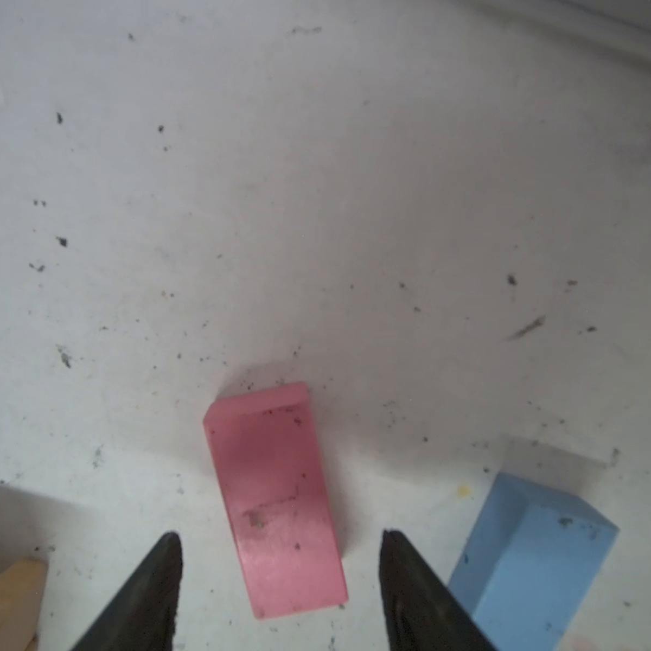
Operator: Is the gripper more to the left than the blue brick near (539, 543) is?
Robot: yes
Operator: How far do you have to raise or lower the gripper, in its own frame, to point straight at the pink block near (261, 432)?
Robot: 2.5 cm up
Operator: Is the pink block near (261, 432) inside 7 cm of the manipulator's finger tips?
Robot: yes
